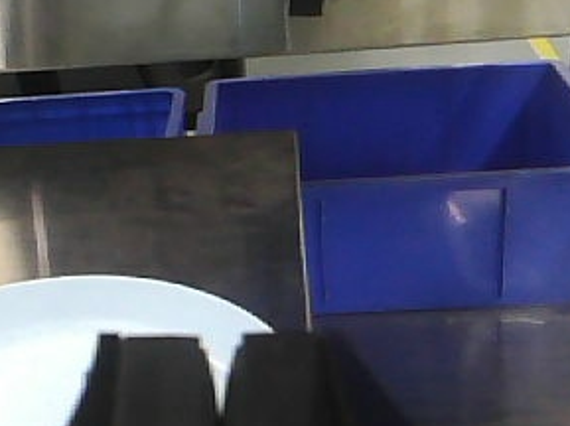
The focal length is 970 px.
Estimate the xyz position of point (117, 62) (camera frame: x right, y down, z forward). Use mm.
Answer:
(-91, -82, 521)

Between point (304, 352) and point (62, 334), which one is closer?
point (304, 352)

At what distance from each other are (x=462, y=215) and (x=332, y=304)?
0.556 feet

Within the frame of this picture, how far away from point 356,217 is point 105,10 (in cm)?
54.1

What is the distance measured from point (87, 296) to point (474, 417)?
626 millimetres

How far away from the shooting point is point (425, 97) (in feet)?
3.94

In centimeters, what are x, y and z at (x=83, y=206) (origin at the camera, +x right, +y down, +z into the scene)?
(-9.9, -0.3, 47.5)

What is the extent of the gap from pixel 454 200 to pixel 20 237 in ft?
2.04

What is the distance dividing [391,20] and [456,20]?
3.4 cm

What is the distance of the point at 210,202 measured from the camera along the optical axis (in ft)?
1.53

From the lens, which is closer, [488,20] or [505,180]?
[488,20]

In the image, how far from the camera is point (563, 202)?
3.274 feet

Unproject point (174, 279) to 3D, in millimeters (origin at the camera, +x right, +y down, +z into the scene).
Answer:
(-46, 28, 408)

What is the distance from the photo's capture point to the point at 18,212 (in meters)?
0.47

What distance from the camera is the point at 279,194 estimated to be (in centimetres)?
47.1

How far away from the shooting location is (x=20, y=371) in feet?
1.15

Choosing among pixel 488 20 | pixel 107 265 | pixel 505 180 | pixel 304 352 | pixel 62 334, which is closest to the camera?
pixel 304 352

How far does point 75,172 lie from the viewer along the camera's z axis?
51.1cm

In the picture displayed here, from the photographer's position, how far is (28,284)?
0.37m

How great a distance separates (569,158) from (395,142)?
0.687 feet

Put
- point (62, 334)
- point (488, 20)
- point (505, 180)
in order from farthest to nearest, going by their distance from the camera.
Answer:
point (505, 180) → point (488, 20) → point (62, 334)

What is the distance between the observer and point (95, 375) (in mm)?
108
